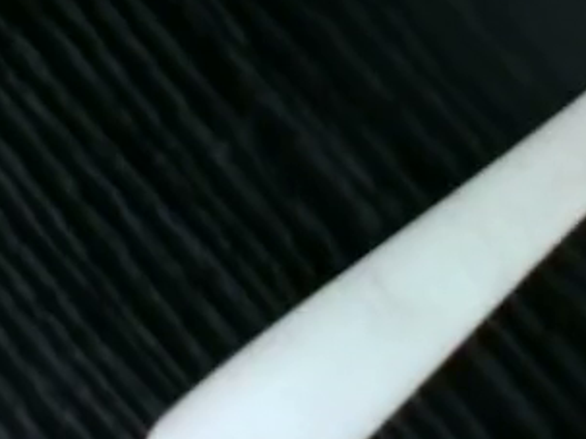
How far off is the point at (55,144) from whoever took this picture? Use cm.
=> 17.5
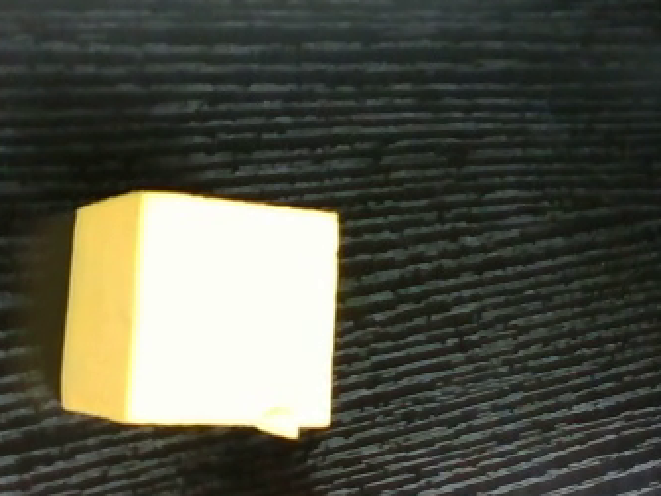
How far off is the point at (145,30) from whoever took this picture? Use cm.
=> 23.0
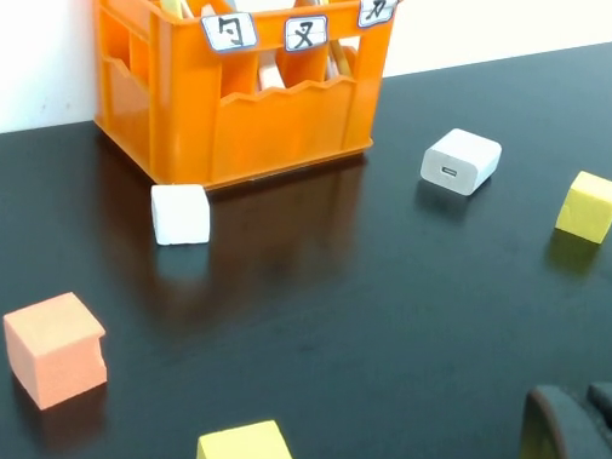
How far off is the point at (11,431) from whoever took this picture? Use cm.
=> 35.0
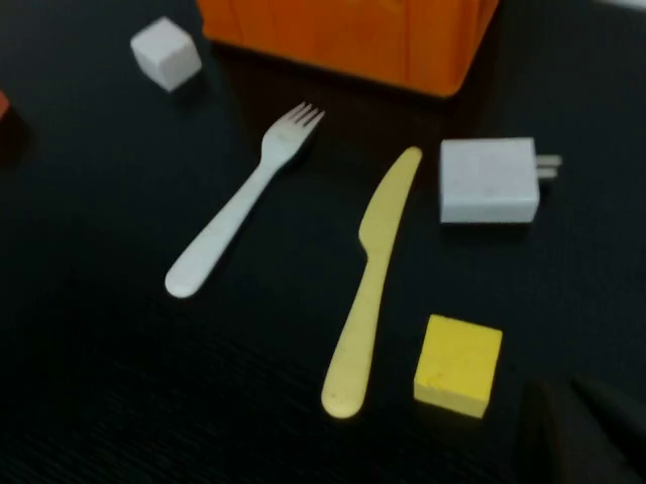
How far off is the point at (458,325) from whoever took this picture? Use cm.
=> 30.5
